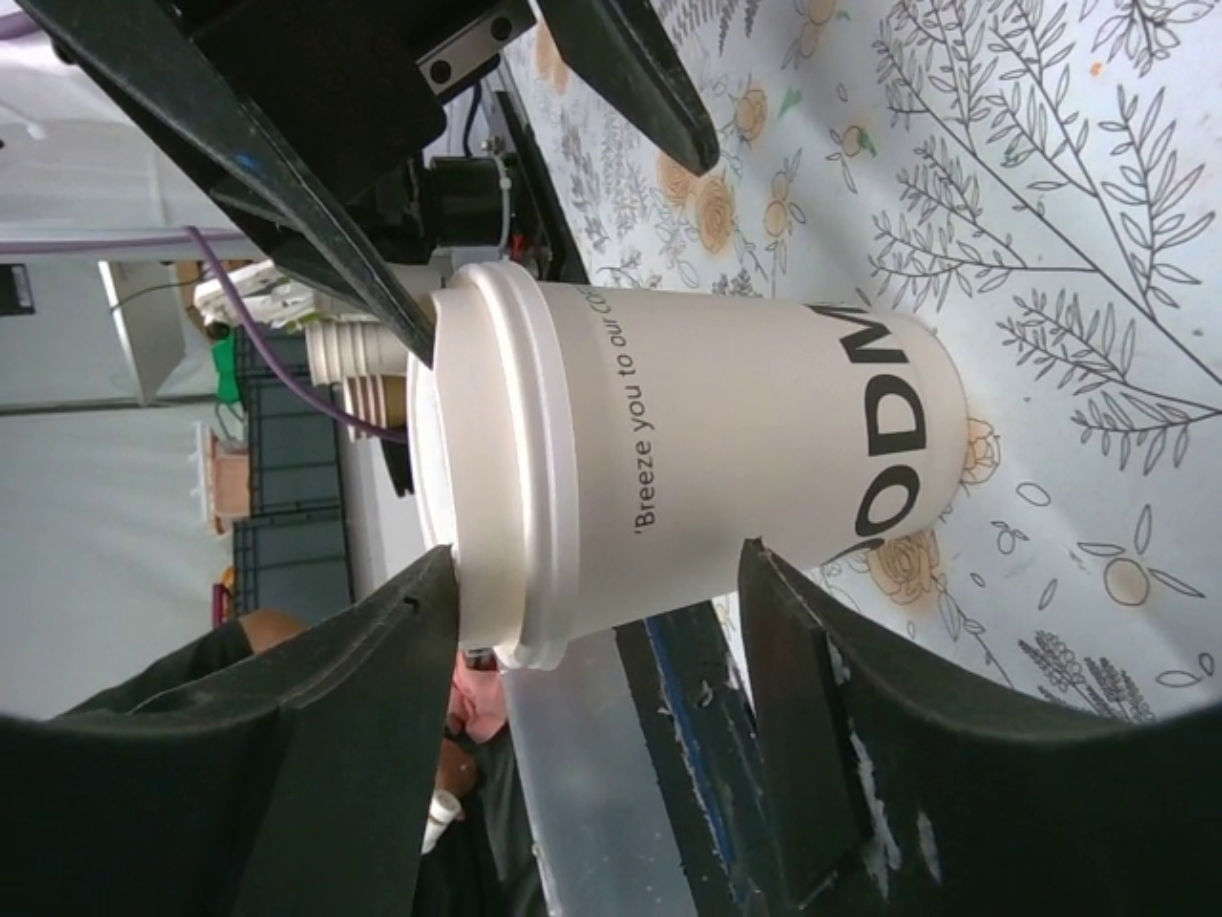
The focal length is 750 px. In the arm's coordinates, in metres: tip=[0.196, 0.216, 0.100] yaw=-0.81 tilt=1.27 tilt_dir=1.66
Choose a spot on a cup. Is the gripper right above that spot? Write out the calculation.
Cup: pixel (604, 434)
Going straight down, the gripper lands at: (813, 534)
Error right in the picture: about 0.009 m, ignoring height (the point only appears left of the landing spot because of the viewpoint)
Error up in the picture: about 0.028 m
Picture right, in the arm's axes = (cos(yaw), sin(yaw)) = (cos(-0.81), sin(-0.81)) = (0.689, -0.724)
Picture up, in the arm's axes = (-sin(yaw), cos(yaw)) = (0.724, 0.689)
Move = error right * picture right + error up * picture up = 0.009 * (0.689, -0.724) + 0.028 * (0.724, 0.689) = (0.026, 0.013) m
Goal = tip + move = (0.196, 0.216) + (0.026, 0.013) = (0.222, 0.229) m
Length of the move = sqrt(0.026^2 + 0.013^2) = 0.029 m
Lined up (within 0.02 m)? 0.029 >= 0.02, so no
